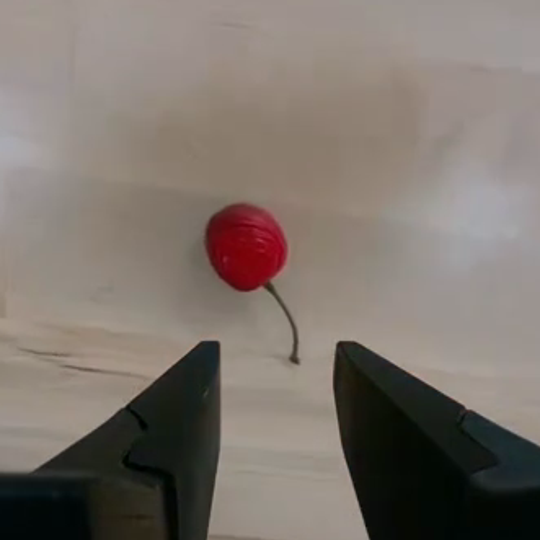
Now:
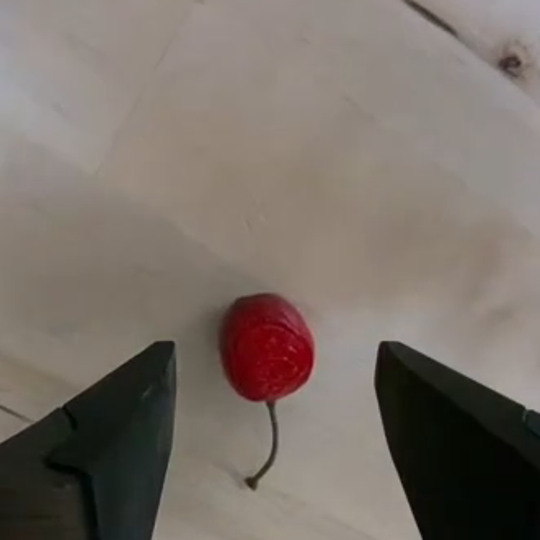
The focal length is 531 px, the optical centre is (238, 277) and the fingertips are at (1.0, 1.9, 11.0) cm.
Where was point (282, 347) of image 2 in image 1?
[252, 241]
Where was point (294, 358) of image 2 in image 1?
[265, 245]
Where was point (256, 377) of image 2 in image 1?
[246, 273]
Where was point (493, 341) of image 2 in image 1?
[446, 169]
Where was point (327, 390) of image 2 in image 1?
[311, 260]
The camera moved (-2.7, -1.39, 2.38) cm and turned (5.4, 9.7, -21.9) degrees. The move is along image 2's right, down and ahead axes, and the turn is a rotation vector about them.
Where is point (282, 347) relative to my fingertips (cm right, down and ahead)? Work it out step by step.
In image 1: (252, 241)
Lens distortion: small
With the camera's turn undone = (252, 241) rotated by (-5.4, -9.7, 21.9) degrees = (167, 281)
Parallax in x = 167 − 282 = -115 px
Pixels from centre = 167 − 238 = -71 px
Depth = (focal length × move right − pixels from centre × move ahead) ÷ parallax = (531 × (-2.7) − (-71) × 2.38) ÷ (-115) = (-1433.7 − (-168.98)) ÷ (-115) = -1264.72 ÷ (-115) = 11.0 cm
Right of the camera = (x − centre x) × depth ÷ focal length = (282 − 238) × 11.0 ÷ 531 = 0.9 cm
Down from the camera = (y − centre y) × depth ÷ focal length = (347 − 277) × 11.0 ÷ 531 = 1.5 cm
Offset = (right, down, depth) − fingertips = (0.9, 1.5, 11.0) − (1.0, 1.9, 11.0) = (-0.1, -0.4, 0.0) cm
Is that point where the fingertips would close? yes
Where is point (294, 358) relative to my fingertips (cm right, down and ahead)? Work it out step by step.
In image 1: (265, 245)
Lens distortion: small
With the camera's turn undone = (265, 245) rotated by (-5.4, -9.7, 21.9) degrees = (177, 289)
Parallax in x = 177 − 294 = -117 px
Pixels from centre = 177 − 238 = -61 px
Depth = (focal length × move right − pixels from centre × move ahead) ÷ parallax = (531 × (-2.7) − (-61) × 2.38) ÷ (-117) = (-1433.7 − (-145.18)) ÷ (-117) = -1288.52 ÷ (-117) = 11.0 cm
Right of the camera = (x − centre x) × depth ÷ focal length = (294 − 238) × 11.0 ÷ 531 = 1.2 cm
Down from the camera = (y − centre y) × depth ÷ focal length = (358 − 277) × 11.0 ÷ 531 = 1.7 cm
Offset = (right, down, depth) − fingertips = (1.2, 1.7, 11.0) − (1.0, 1.9, 11.0) = (0.2, -0.2, 0.0) cm
Is that point where the fingertips would close? yes
